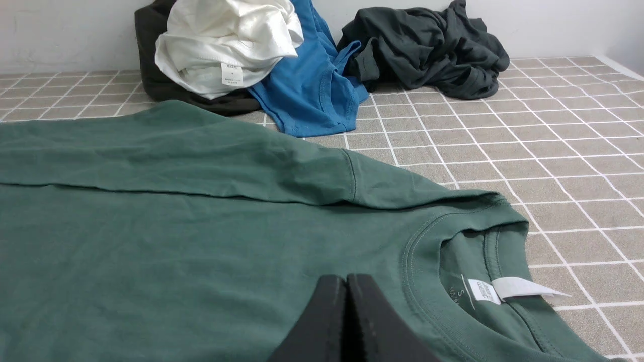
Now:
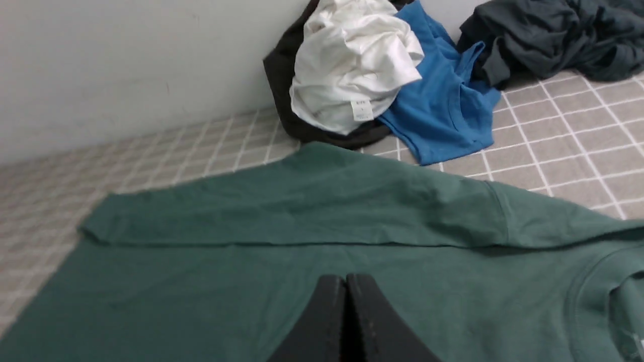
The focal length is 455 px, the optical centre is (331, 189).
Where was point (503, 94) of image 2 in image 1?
[371, 95]
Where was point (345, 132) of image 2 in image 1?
[210, 96]
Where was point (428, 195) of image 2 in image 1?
[286, 155]
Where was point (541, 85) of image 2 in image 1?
[405, 93]
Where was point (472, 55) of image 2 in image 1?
[348, 51]
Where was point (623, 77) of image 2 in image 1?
[473, 97]
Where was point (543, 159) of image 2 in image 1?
[397, 145]
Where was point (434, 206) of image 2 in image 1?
[289, 166]
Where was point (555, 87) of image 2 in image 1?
[416, 96]
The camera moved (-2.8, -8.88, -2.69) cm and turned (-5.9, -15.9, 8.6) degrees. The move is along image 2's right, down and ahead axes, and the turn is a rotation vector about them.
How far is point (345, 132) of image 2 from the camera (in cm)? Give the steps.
Same point in image 1: (210, 96)
Lens distortion: small
Corrected for the turn = (210, 96) rotated by (5.9, 15.9, -8.6) degrees = (322, 60)
Parallax in y = 60 - 132 = -72 px
Pixels from centre = 60 - 189 = -129 px
Depth = (focal length * move down - pixels from centre * move ahead) / parallax = (455 * (-8.88) - (-129) * (-2.69)) / (-72) = (-4040.4 - 347.01) / (-72) = -4387.41 / (-72) = 60.9 cm
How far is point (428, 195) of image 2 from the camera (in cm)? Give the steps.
Same point in image 1: (286, 155)
Lens distortion: small
Corrected for the turn = (286, 155) rotated by (5.9, 15.9, -8.6) degrees = (405, 104)
Parallax in y = 104 - 195 = -91 px
Pixels from centre = 104 - 189 = -85 px
Depth = (focal length * move down - pixels from centre * move ahead) / parallax = (455 * (-8.88) - (-85) * (-2.69)) / (-91) = (-4040.4 - 228.65) / (-91) = -4269.05 / (-91) = 46.9 cm
